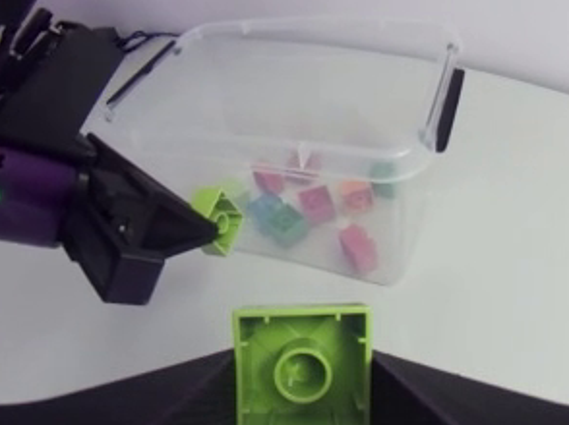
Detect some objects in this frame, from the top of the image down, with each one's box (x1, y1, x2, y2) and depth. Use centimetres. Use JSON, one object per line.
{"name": "clear plastic container", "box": [91, 17, 459, 284], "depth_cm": 46.7}
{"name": "pink toy block", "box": [286, 151, 321, 185], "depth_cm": 28.4}
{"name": "pink toy block", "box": [254, 166, 284, 195], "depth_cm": 31.0}
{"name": "pink toy block", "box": [339, 180, 374, 214], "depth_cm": 28.6}
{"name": "pink toy block", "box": [298, 185, 337, 224], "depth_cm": 31.5}
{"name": "pink toy block", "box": [339, 224, 377, 274], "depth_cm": 34.9}

